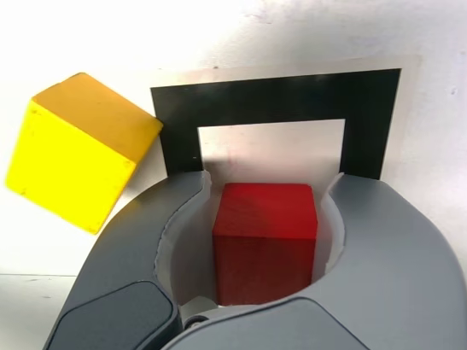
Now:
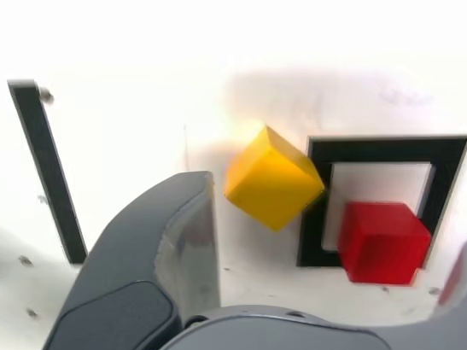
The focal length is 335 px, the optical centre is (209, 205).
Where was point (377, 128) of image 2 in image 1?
[248, 63]
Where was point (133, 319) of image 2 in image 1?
on the gripper
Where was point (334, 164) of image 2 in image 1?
[198, 128]
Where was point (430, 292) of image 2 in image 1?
hidden
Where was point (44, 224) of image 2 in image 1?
out of view
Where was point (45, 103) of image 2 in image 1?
out of view
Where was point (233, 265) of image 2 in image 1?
hidden
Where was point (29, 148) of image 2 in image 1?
out of view
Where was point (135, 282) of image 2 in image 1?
on the gripper
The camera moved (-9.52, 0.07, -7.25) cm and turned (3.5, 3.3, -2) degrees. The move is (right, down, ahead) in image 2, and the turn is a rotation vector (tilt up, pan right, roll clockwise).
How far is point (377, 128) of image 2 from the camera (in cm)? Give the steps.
In image 1: (248, 63)
Lens distortion: small
With the camera's turn undone = (248, 63) rotated by (-3.5, -3.3, 2) degrees = (232, 88)
Parallax in x = 232 - 377 = -145 px
Pixels from centre = 232 - 209 = 23 px
Depth = (focal length * move right - pixels from centre * move ahead) / parallax = (335 * (-9.52) - 23 * (-7.25)) / (-145) = (-3189.2 - (-166.75)) / (-145) = -3022.45 / (-145) = 20.8 cm
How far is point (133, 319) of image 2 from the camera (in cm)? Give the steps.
In image 1: it moves with the camera, so can't triangulate
Estimated depth ≈ 6.7 cm
